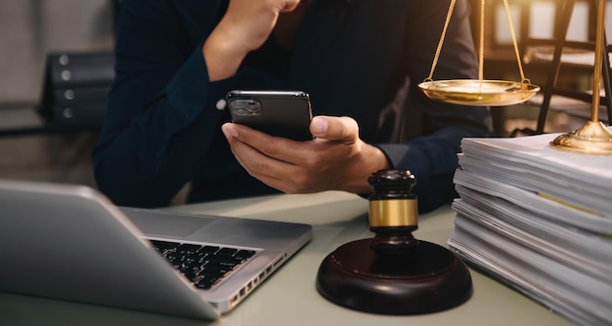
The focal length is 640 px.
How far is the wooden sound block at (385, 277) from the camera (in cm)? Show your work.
Endpoints: (316, 275), (472, 280)
Real size ≈ 14.9 cm
Size in the image = √((472 − 316)² + (280 − 275)²) = 156 px
Distance = focal length × real size ÷ size in the image = 640 × 14.9 ÷ 156 = 61.1 cm
